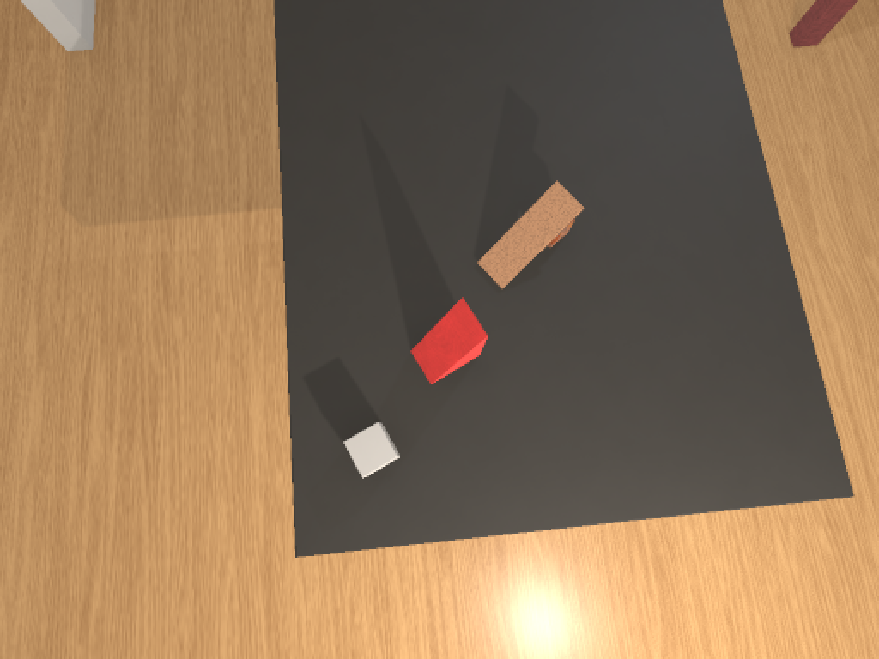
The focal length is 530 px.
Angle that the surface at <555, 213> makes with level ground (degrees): 26
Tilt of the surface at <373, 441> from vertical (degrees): 90
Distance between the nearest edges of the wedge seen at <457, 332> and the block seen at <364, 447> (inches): 4
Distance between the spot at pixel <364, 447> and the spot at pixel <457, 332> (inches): 8
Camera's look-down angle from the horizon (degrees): 77
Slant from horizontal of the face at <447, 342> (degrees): 57
